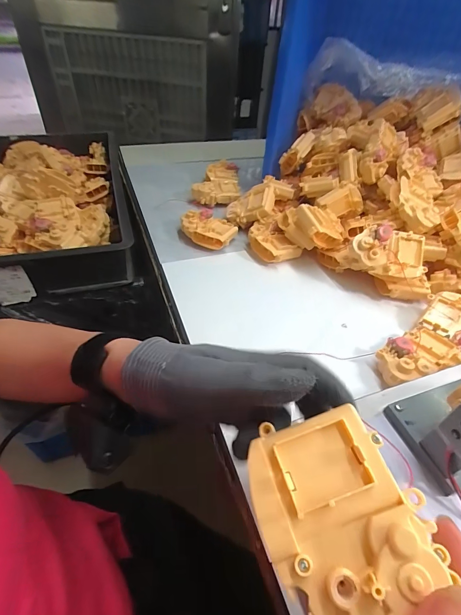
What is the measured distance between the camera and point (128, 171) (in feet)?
2.394

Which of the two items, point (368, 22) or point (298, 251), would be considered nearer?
point (298, 251)

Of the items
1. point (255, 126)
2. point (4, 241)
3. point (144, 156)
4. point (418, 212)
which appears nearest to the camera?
point (418, 212)

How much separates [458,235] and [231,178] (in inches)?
16.81

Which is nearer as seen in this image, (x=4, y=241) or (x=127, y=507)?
(x=127, y=507)

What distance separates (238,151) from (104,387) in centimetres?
77.2

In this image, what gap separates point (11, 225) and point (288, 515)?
0.593 m

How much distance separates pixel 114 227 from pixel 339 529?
2.021 feet

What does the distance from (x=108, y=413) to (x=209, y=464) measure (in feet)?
2.286

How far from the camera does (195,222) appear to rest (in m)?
0.528

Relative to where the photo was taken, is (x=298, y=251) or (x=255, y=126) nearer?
(x=298, y=251)

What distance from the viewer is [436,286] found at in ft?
1.510

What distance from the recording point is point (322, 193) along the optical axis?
548 mm

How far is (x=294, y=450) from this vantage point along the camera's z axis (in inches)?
6.56

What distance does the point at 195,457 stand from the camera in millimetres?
879

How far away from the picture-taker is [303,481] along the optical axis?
0.161m

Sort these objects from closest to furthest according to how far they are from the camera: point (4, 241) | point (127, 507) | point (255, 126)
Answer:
point (127, 507), point (4, 241), point (255, 126)

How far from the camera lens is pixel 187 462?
881 millimetres

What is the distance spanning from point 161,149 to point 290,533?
2.857 feet

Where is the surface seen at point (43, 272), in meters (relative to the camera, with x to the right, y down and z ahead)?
(-0.283, -0.054, 0.487)

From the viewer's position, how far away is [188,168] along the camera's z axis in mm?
775

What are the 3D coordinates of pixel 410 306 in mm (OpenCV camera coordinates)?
(264, -1, 473)

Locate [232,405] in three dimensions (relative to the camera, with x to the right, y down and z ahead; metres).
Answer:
(0.001, 0.060, 0.196)
